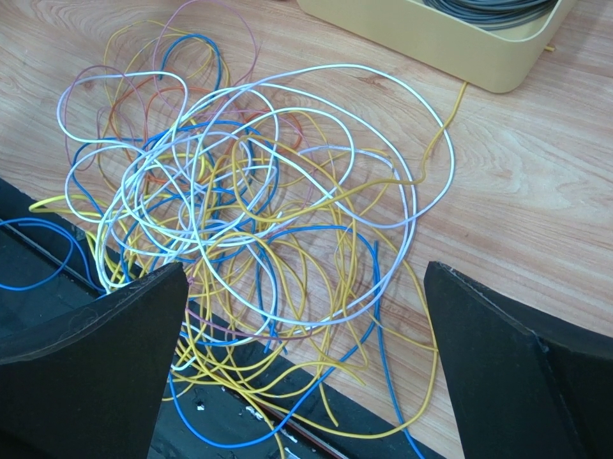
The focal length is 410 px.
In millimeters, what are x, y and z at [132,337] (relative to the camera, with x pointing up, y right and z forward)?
(-28, -44, 105)

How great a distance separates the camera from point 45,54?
0.40 m

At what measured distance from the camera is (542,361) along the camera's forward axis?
7.4 centimetres

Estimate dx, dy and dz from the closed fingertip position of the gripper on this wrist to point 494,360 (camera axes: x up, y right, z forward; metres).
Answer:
(-0.013, 0.044, -0.056)

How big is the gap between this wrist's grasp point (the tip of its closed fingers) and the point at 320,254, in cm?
13.2

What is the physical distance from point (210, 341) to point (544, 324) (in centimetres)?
24.0

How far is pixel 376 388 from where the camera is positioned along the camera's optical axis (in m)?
0.26

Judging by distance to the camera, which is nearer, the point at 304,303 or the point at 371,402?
the point at 371,402

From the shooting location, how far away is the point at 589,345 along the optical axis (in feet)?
0.24

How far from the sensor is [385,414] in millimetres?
252

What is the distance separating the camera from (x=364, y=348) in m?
0.26

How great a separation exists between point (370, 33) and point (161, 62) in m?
0.18

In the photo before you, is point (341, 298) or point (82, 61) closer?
point (341, 298)

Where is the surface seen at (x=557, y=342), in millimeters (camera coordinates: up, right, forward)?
(-21, 46, 75)

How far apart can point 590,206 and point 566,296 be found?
0.06 meters

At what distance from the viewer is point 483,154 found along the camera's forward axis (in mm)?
264

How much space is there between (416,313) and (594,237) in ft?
0.37

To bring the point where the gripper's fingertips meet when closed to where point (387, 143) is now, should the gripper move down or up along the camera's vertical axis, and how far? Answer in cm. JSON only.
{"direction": "up", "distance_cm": 7.5}

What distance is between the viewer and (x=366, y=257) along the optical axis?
273 mm

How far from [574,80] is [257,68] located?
0.22m

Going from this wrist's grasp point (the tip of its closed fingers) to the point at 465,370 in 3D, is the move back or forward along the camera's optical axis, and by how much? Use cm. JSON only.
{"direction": "back", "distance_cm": 3.8}

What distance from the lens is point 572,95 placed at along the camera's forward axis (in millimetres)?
255

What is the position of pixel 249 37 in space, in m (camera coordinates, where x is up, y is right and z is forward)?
(0.156, -0.046, 0.332)

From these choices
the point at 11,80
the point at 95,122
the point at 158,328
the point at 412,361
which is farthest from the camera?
the point at 11,80

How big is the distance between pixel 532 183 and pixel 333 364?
0.539ft

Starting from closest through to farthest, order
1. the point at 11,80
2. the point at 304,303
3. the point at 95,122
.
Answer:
the point at 304,303, the point at 95,122, the point at 11,80

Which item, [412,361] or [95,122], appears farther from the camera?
[95,122]
